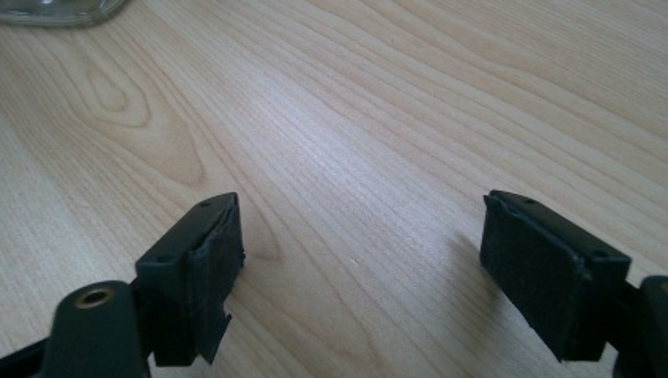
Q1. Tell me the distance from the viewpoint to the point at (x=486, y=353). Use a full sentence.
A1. Judging by eye, the point at (x=486, y=353) is 91 mm from the camera.

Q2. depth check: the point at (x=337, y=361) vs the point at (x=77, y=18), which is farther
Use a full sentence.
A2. Of the point at (x=337, y=361) and the point at (x=77, y=18), the more distant from the viewpoint is the point at (x=77, y=18).

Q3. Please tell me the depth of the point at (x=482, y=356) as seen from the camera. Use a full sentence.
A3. Relative to the camera, the point at (x=482, y=356) sits at a depth of 91 mm.

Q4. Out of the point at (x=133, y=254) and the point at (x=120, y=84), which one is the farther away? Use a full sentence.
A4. Between the point at (x=120, y=84) and the point at (x=133, y=254), the one that lies farther from the camera is the point at (x=120, y=84).

